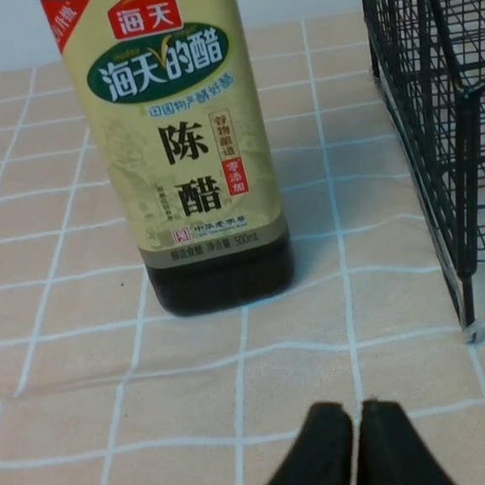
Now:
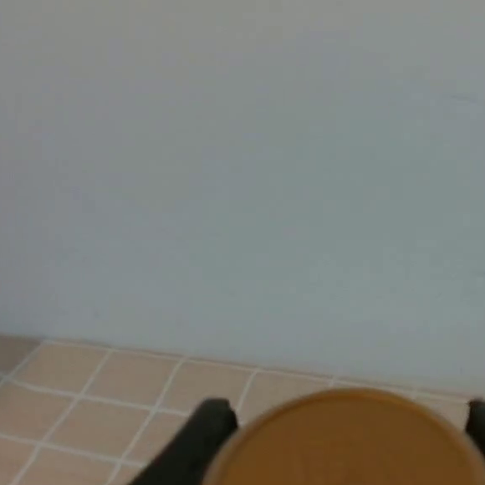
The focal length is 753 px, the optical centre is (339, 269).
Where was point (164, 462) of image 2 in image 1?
on the gripper
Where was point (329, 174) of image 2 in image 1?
out of view
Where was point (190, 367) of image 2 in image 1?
out of view
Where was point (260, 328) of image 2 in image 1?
[24, 21]
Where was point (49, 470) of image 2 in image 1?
out of view
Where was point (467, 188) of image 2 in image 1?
out of view
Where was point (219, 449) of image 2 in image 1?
on the gripper
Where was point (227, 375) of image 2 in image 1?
[13, 77]
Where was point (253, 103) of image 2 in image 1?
out of view
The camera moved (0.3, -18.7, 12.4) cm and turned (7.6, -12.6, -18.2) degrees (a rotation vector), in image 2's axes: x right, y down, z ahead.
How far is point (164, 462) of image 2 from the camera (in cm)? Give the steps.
In image 1: it moves with the camera, so can't triangulate
Estimated depth ≈ 9.4 cm
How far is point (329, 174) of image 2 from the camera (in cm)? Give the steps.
In image 1: out of view, so can't triangulate
Estimated depth ≈ 39.5 cm
